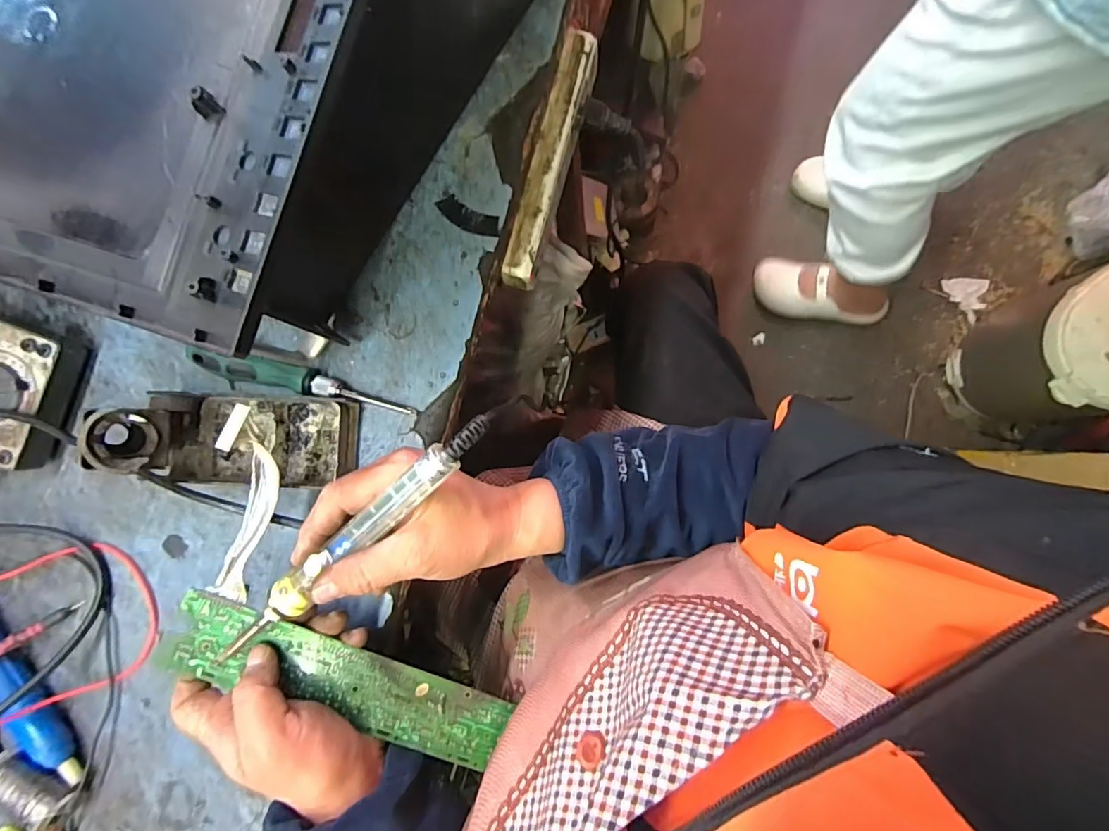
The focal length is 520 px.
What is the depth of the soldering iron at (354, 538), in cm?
32.4
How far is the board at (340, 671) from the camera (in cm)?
36.4
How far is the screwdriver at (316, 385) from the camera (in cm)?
40.8
